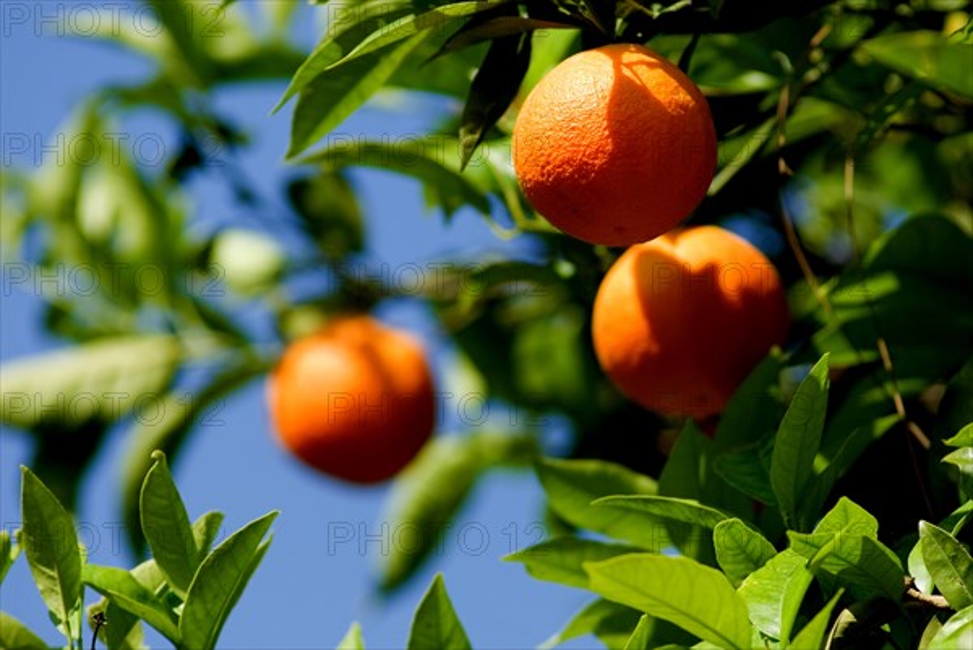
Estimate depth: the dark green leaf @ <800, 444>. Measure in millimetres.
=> Around 733 mm.
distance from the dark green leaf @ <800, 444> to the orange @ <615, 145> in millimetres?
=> Around 118 mm.
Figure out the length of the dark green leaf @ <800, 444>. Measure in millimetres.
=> Around 57 mm.
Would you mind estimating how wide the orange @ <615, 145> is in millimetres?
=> Around 68 mm.
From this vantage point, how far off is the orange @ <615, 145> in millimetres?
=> Around 737 mm.
